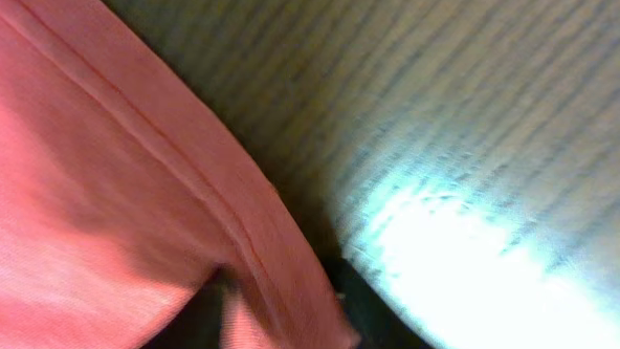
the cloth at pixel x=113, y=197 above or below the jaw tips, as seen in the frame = above
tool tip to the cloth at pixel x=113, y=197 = 5.1 centimeters
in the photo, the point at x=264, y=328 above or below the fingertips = below
